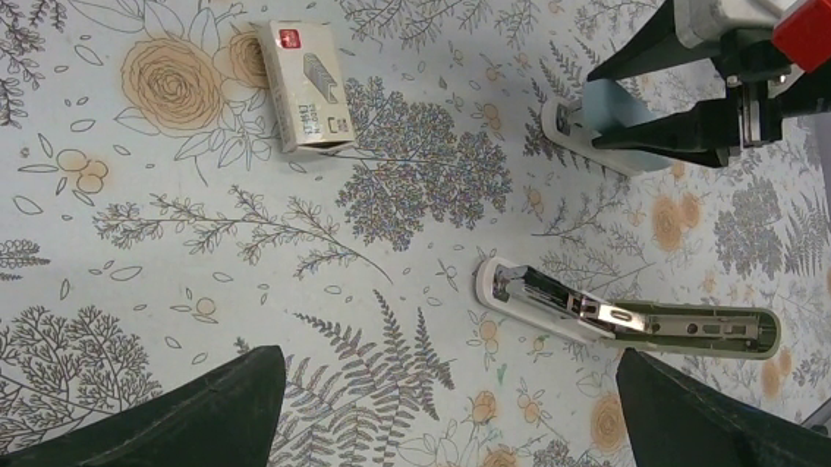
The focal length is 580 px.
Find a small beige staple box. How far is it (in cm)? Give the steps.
Pixel: (301, 60)
Edges: (292, 20), (320, 152)
Size in pixels = sqrt((320 - 292)^2 + (152 - 20)^2) = 135 px
Physical size: about 5.8 cm
Distance from the camera = focal length * physical size / size in pixels = 580 * 5.8 / 135 = 24.9 cm
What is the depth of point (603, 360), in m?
0.397
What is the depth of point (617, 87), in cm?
35.1
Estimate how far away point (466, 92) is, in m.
0.337
